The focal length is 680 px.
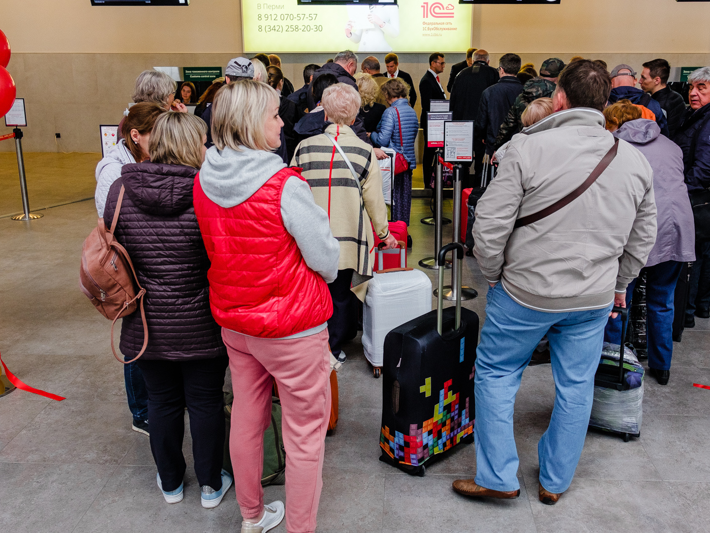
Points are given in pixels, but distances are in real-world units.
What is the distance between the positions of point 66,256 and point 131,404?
11.3 feet

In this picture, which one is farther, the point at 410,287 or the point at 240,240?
the point at 410,287

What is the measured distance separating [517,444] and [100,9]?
1148 cm

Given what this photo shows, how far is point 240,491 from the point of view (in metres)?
2.45

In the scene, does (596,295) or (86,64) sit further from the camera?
(86,64)

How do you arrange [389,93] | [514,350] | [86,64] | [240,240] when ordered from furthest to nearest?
[86,64]
[389,93]
[514,350]
[240,240]

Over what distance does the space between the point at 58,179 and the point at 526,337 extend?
915 cm

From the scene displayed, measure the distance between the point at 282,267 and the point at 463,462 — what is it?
4.55 feet

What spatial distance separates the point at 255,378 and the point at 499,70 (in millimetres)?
7730

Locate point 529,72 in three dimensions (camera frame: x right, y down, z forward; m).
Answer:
(2.13, -2.36, 8.25)

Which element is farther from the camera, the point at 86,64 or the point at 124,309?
the point at 86,64

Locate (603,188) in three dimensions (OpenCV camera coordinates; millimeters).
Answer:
(838, -263, 2271)

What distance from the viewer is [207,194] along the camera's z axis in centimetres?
208

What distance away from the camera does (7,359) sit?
4.15 meters

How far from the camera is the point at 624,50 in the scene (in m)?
11.4

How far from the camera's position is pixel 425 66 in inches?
454

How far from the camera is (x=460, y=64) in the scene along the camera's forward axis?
924 cm

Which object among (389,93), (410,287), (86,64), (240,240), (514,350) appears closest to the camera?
(240,240)

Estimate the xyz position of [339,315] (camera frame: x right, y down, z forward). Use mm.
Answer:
(-87, 278, 3885)

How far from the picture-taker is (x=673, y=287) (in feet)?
11.9

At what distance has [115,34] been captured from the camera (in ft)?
39.4

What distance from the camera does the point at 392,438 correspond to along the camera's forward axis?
2.86 meters

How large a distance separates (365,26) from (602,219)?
9927 mm
